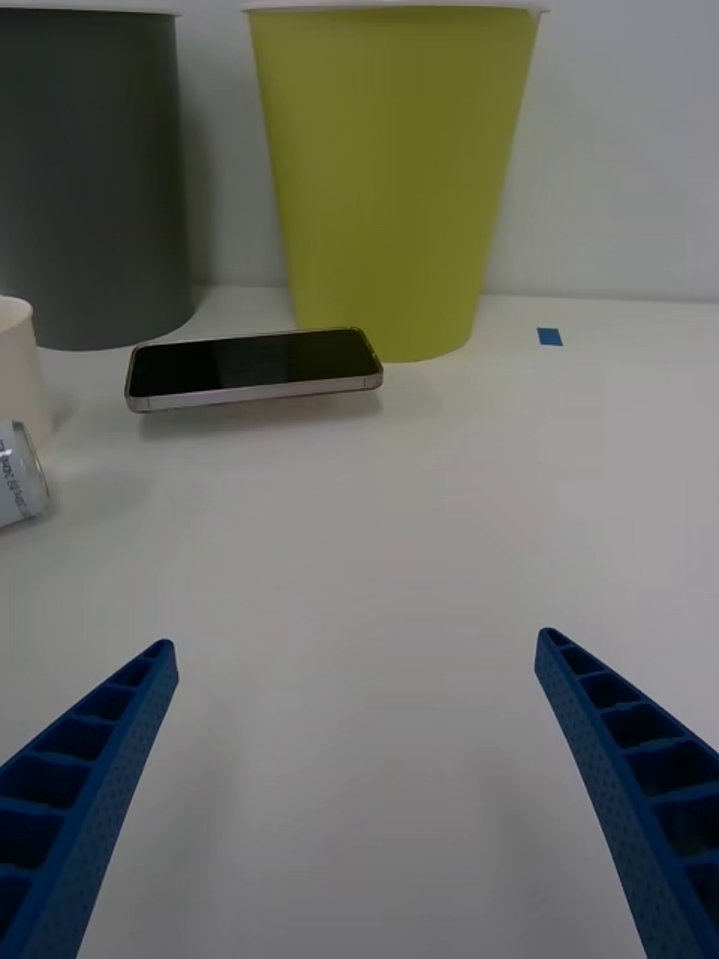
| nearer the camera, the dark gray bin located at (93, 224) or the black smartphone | black smartphone |
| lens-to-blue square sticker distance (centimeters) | 52 |
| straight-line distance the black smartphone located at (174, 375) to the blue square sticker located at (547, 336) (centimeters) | 32 |
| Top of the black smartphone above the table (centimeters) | 4 |
